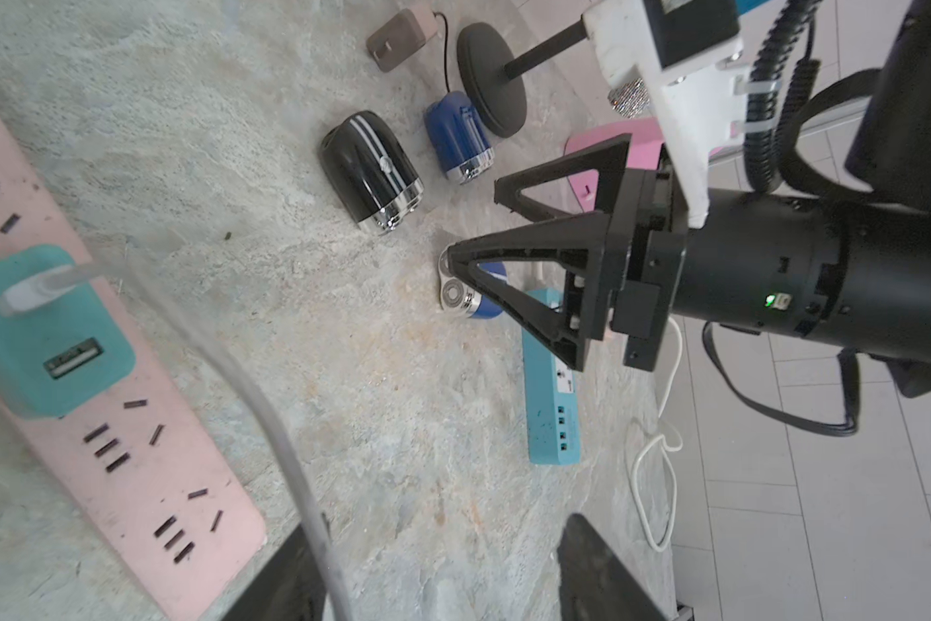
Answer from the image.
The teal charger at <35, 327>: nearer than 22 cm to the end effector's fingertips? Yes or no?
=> yes
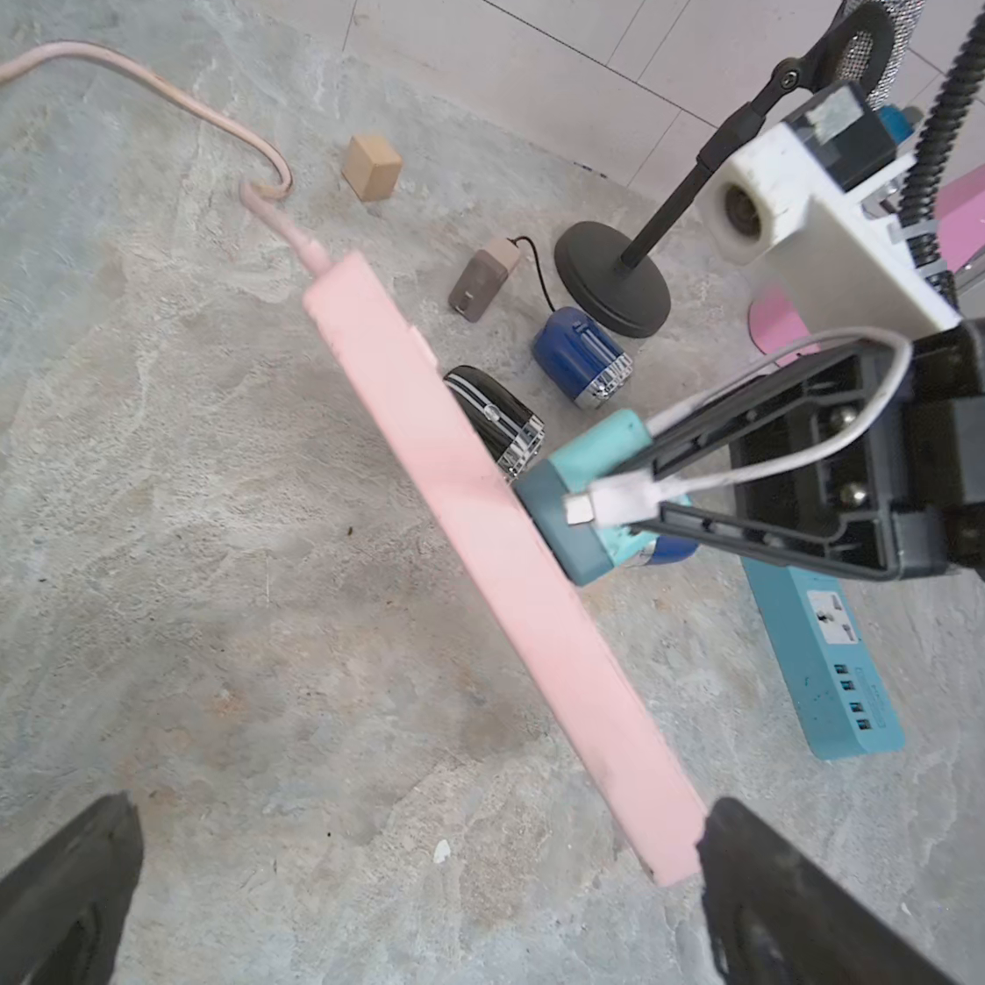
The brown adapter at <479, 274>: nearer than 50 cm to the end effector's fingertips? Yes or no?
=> yes
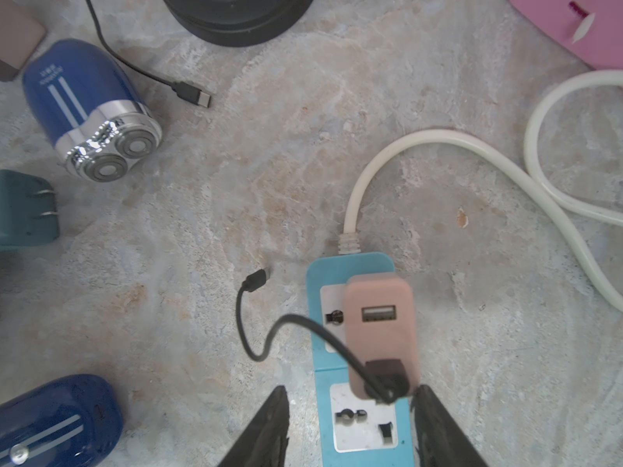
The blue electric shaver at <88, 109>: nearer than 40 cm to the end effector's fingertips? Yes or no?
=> yes
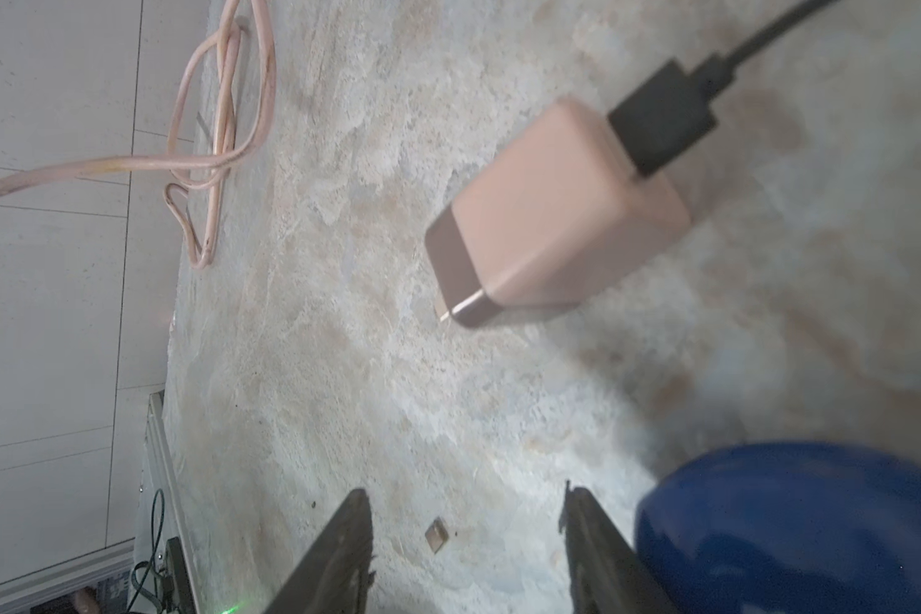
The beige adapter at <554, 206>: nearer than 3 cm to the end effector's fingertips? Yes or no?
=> no
